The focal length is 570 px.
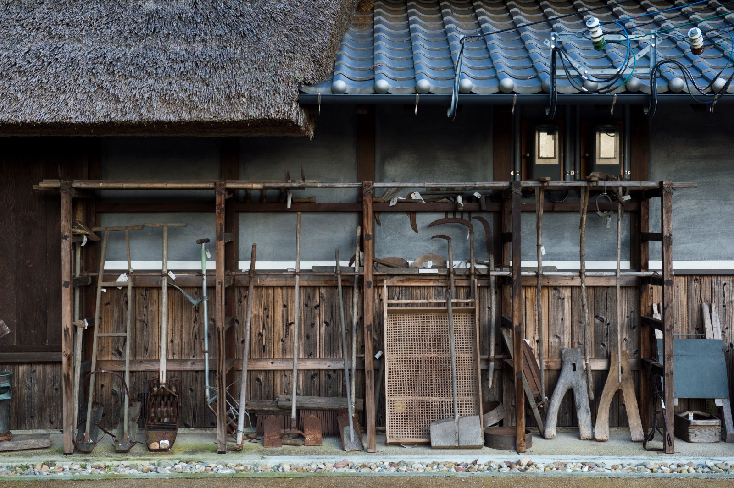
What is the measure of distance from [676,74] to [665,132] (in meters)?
0.86

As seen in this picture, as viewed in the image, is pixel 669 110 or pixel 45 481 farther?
pixel 669 110

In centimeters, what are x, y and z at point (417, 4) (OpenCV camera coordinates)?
(55, -259, 613)

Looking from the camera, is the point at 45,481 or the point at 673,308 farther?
the point at 673,308

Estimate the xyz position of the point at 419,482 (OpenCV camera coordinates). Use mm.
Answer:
(385, 1765, 4191)

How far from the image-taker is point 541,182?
15.7 feet

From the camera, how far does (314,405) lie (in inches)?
202

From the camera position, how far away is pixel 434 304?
526 cm

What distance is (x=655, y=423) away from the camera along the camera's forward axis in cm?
521

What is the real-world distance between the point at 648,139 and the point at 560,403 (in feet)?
8.50

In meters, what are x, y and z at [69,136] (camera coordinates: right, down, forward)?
(-2.74, -0.99, 5.23)

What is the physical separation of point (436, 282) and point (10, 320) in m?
3.95

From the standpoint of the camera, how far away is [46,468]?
4465 millimetres

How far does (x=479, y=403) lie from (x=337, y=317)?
4.83 ft

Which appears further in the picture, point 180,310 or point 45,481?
point 180,310

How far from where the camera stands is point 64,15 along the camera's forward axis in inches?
194

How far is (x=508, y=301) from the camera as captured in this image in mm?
5258

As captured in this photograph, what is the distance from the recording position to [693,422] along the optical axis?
4.91m

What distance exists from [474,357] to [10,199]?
4482 mm

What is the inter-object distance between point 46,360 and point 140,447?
1.25 m

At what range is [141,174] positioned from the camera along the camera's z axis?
5.36 meters
